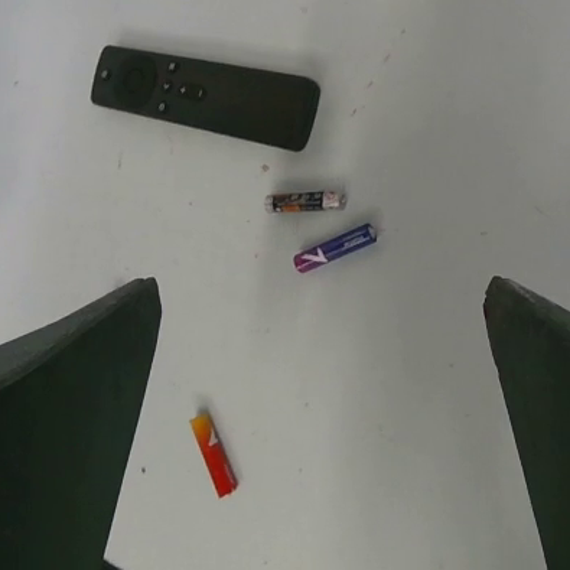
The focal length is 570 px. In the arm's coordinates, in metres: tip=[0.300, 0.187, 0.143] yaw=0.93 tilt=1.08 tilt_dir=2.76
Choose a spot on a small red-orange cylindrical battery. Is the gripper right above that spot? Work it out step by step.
Small red-orange cylindrical battery: at (201, 424)
Spot straight below the gripper: (443, 296)
Error right in the image ≈ -0.133 m
Error up in the image ≈ -0.069 m
Image right, in the arm's axes = (cos(yaw), sin(yaw)) = (cos(0.93), sin(0.93)) = (0.598, 0.802)
Image up, in the arm's axes = (-sin(yaw), cos(yaw)) = (-0.802, 0.598)
Move = error right · image right + error up · image up = -0.133 · (0.598, 0.802) + (-0.069) · (-0.802, 0.598) = (-0.024, -0.148) m
Goal = tip + move = (0.300, 0.187) + (-0.024, -0.148) = (0.276, 0.039) m
Distance to move = √((-0.024)² + (-0.148)²) = 0.150 m
Lined up (within 0.02 m)? 0.150 ≥ 0.02, so no
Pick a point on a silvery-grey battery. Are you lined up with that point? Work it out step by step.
Silvery-grey battery: at (321, 201)
Spot straight below the gripper: (443, 296)
Error right in the image ≈ -0.057 m
Error up in the image ≈ 0.047 m
Image right, in the arm's axes = (cos(yaw), sin(yaw)) = (cos(0.93), sin(0.93)) = (0.598, 0.802)
Image up, in the arm's axes = (-sin(yaw), cos(yaw)) = (-0.802, 0.598)
Move = error right · image right + error up · image up = -0.057 · (0.598, 0.802) + 0.047 · (-0.802, 0.598) = (-0.072, -0.018) m
Goal = tip + move = (0.300, 0.187) + (-0.072, -0.018) = (0.228, 0.169) m
Distance to move = √((-0.072)² + (-0.018)²) = 0.074 m
Lined up (within 0.02 m)? 0.074 ≥ 0.02, so no
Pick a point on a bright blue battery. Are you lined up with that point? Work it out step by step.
Bright blue battery: at (362, 237)
Spot straight below the gripper: (443, 296)
Error right in the image ≈ -0.036 m
Error up in the image ≈ 0.028 m
Image right, in the arm's axes = (cos(yaw), sin(yaw)) = (cos(0.93), sin(0.93)) = (0.598, 0.802)
Image up, in the arm's axes = (-sin(yaw), cos(yaw)) = (-0.802, 0.598)
Move = error right · image right + error up · image up = -0.036 · (0.598, 0.802) + 0.028 · (-0.802, 0.598) = (-0.044, -0.012) m
Goal = tip + move = (0.300, 0.187) + (-0.044, -0.012) = (0.256, 0.175) m
Distance to move = √((-0.044)² + (-0.012)²) = 0.046 m
Lined up (within 0.02 m)? 0.046 ≥ 0.02, so no
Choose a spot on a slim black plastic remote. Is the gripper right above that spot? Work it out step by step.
Slim black plastic remote: at (250, 104)
Spot straight below the gripper: (443, 296)
Error right in the image ≈ -0.096 m
Error up in the image ≈ 0.102 m
Image right, in the arm's axes = (cos(yaw), sin(yaw)) = (cos(0.93), sin(0.93)) = (0.598, 0.802)
Image up, in the arm's axes = (-sin(yaw), cos(yaw)) = (-0.802, 0.598)
Move = error right · image right + error up · image up = -0.096 · (0.598, 0.802) + 0.102 · (-0.802, 0.598) = (-0.139, -0.016) m
Goal = tip + move = (0.300, 0.187) + (-0.139, -0.016) = (0.161, 0.171) m
Distance to move = √((-0.139)² + (-0.016)²) = 0.140 m
Lined up (within 0.02 m)? 0.140 ≥ 0.02, so no
